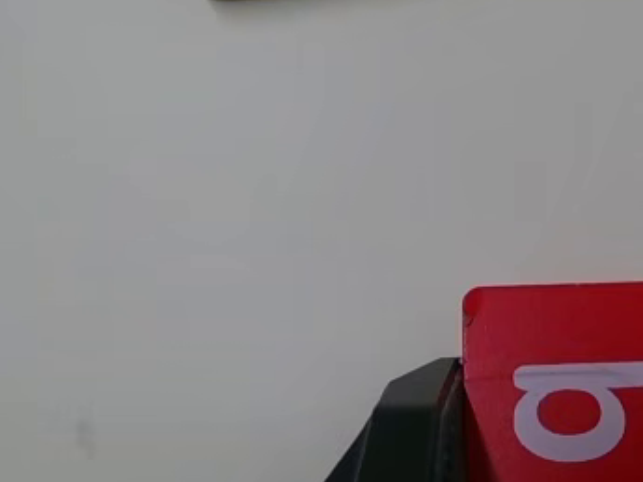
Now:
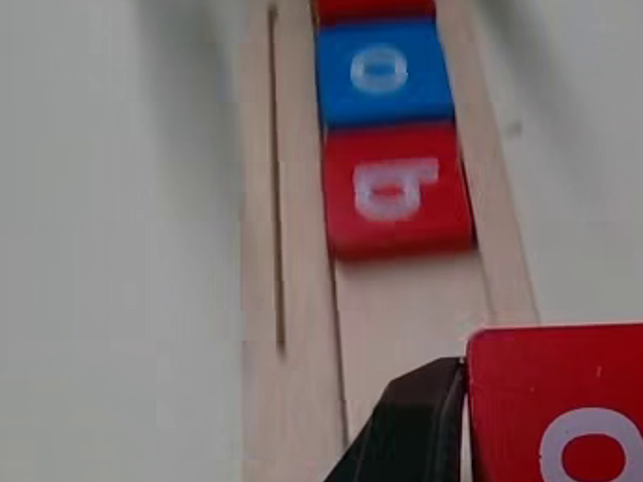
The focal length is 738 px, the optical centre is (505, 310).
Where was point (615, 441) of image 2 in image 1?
moved
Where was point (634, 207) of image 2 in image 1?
out of view
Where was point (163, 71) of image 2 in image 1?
out of view
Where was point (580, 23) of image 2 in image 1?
out of view
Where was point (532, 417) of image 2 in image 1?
moved
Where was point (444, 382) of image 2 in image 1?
on the gripper
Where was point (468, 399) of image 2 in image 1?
on the gripper
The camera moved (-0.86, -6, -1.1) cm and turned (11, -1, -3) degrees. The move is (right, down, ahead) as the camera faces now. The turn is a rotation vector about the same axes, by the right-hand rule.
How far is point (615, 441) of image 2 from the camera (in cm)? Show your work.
Same point in image 1: it moved, so can't triangulate
Depth by eye ≈ 9.4 cm
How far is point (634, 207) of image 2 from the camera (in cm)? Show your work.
Same point in image 1: out of view, so can't triangulate
Depth by eye ≈ 18.4 cm
